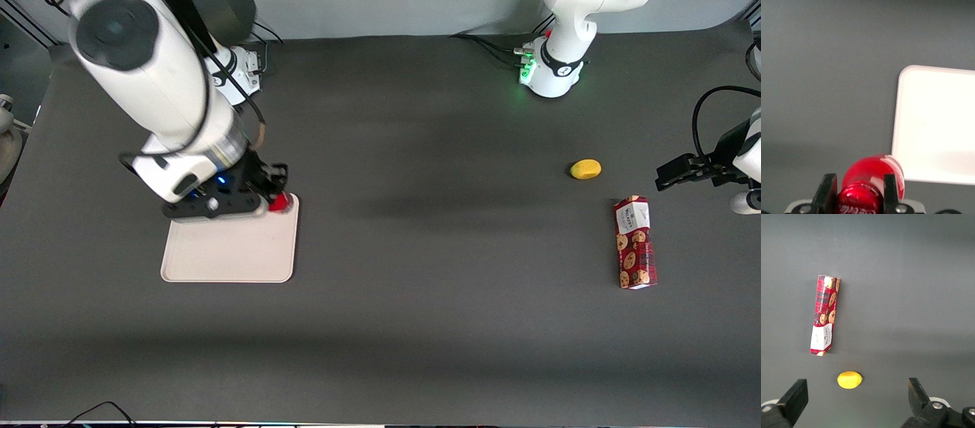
1. Is the surface at [807, 52] less than 32cm away from where the picture was taken?
No
2. Is the coke bottle located at [864, 196] less than 20cm away from where the picture was taken?
Yes
3. Is the surface at [826, 184] less than 7.2cm away from where the picture was taken?
No
